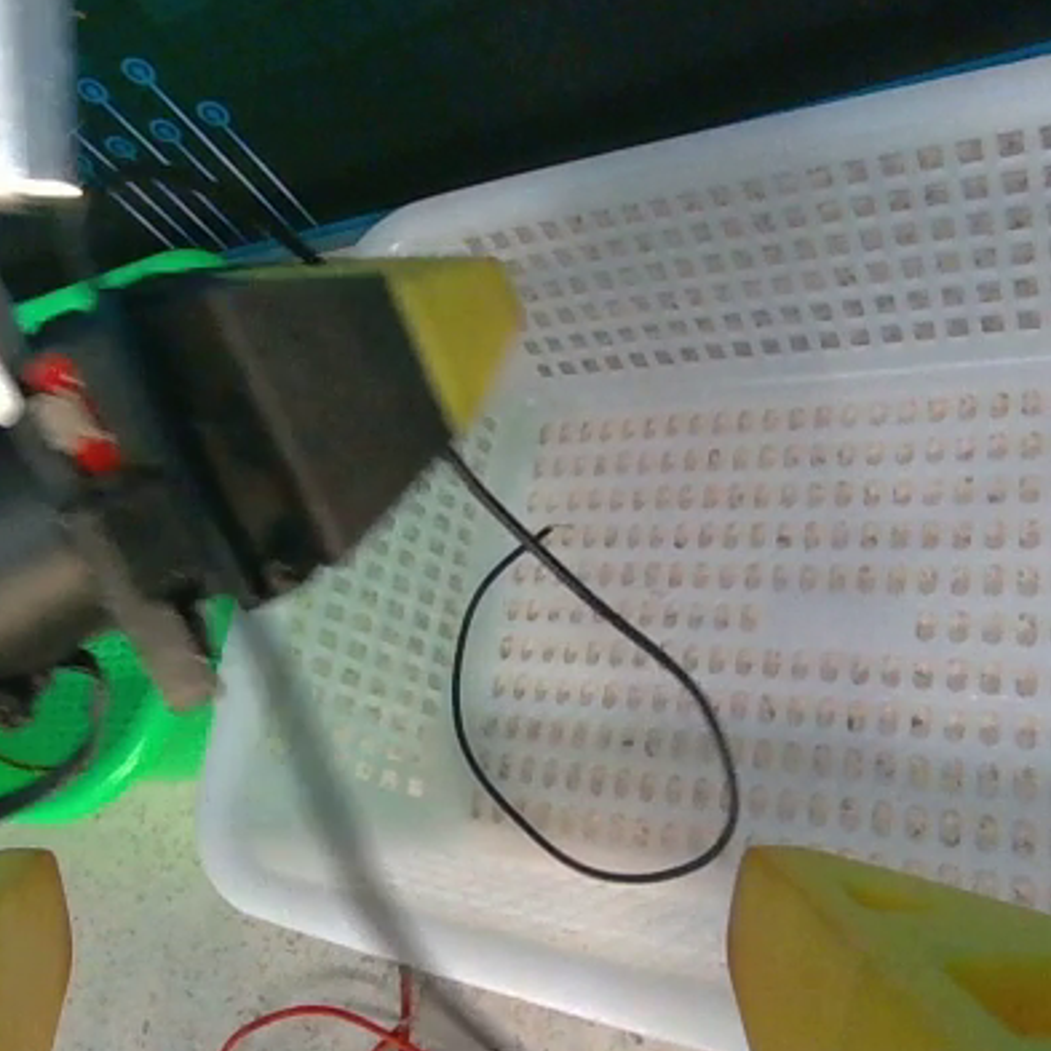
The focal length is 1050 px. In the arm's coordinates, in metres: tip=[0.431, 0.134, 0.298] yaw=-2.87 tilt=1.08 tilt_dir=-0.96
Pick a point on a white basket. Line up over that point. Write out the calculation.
White basket: pixel (867, 402)
Going straight down, the gripper lands at: (913, 1042)
Error right in the image ≈ 0.035 m (as if seen from straight overhead; perspective puts the point's pixel left of the landing spot)
Error up in the image ≈ 0.205 m
Image right, in the arm's axes = (cos(yaw), sin(yaw)) = (cos(-2.87), sin(-2.87)) = (-0.963, -0.268)
Image up, in the arm's axes = (-sin(yaw), cos(yaw)) = (0.268, -0.963)
Move = error right × image right + error up × image up = 0.035 × (-0.963, -0.268) + 0.205 × (0.268, -0.963) = (0.021, -0.207) m
New position = tip + move = (0.431, 0.134) + (0.021, -0.207) = (0.452, -0.073) m
Distance to move = √(0.021² + (-0.207)²) = 0.208 m
Lined up already (within 0.02 m)? 0.208 ≥ 0.02, so no
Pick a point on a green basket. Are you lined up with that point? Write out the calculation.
Green basket: pixel (148, 742)
Going straight down, the gripper lands at: (913, 1042)
Error right in the image ≈ -0.223 m
Error up in the image ≈ 0.102 m
Image right, in the arm's axes = (cos(yaw), sin(yaw)) = (cos(-2.87), sin(-2.87)) = (-0.963, -0.268)
Image up, in the arm's axes = (-sin(yaw), cos(yaw)) = (0.268, -0.963)
Move = error right × image right + error up × image up = -0.223 × (-0.963, -0.268) + 0.102 × (0.268, -0.963) = (0.242, -0.038) m
New position = tip + move = (0.431, 0.134) + (0.242, -0.038) = (0.673, 0.096) m
Distance to move = √(0.242² + (-0.038)²) = 0.245 m
Lined up (within 0.02 m)? 0.245 ≥ 0.02, so no
